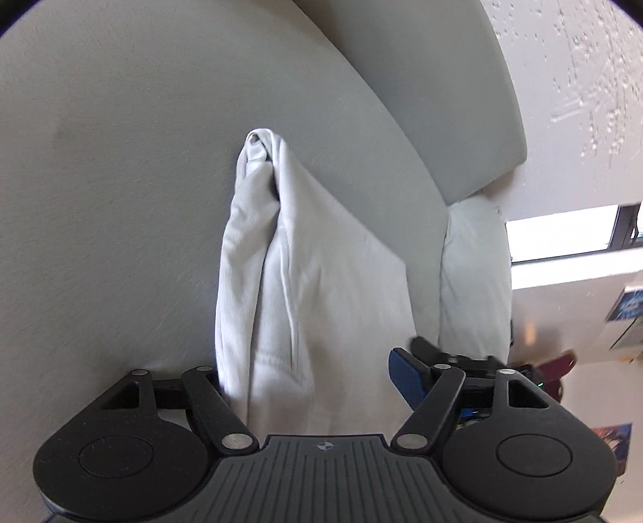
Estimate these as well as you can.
Which is closer: the surface at (454, 341), the grey bed located at (120, 161)?
(A) the grey bed located at (120, 161) (B) the surface at (454, 341)
A
Any idea how far the surface at (272, 124) is from the grey bed located at (120, 161)?
(A) 10.9 cm (B) 7.4 cm
A
Compared with the surface at (296, 106), is the surface at (152, 296) farther from the camera?
(A) Yes (B) No
B
Quick one: depth of the surface at (156, 495)?
(A) 0.8 cm (B) 3.8 cm (C) 1.8 cm (D) 0.4 cm
B
